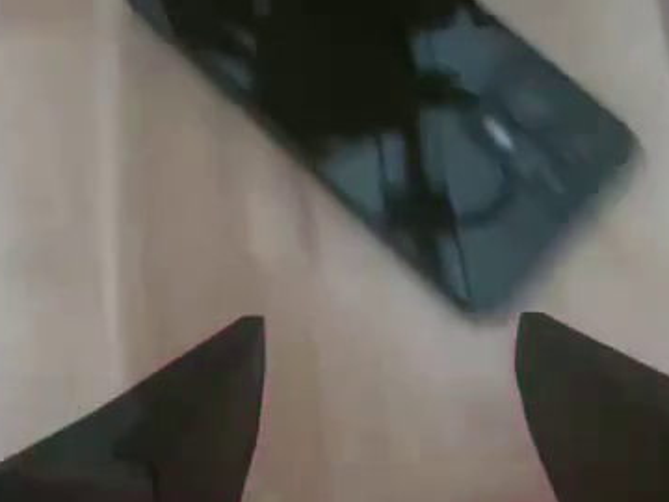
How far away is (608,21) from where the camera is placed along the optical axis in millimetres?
190

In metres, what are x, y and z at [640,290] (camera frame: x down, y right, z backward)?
(0.011, 0.088, -0.173)

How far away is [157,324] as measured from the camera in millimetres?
171

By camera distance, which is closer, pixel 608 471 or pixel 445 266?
pixel 608 471

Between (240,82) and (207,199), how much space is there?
0.036 metres

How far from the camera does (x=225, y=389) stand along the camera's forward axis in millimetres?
78

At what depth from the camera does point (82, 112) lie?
0.183m

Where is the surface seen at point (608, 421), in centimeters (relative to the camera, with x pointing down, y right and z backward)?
(2.2, 3.5, -7.8)

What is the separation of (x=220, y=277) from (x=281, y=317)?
0.069 feet

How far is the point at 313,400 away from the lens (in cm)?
16.7

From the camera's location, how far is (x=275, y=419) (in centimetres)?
16.6

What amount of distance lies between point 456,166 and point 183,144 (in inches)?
3.21

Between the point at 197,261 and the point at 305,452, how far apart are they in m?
0.061

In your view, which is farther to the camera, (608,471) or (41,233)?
(41,233)

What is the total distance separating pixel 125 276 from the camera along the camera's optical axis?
173 mm

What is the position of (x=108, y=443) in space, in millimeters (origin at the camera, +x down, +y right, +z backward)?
(19, -23, -61)

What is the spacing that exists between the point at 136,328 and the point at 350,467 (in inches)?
2.78

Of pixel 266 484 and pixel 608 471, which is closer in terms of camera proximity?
pixel 608 471

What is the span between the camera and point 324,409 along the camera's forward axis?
16.7 cm

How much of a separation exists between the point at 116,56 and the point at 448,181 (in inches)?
4.33

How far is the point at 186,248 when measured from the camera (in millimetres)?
175
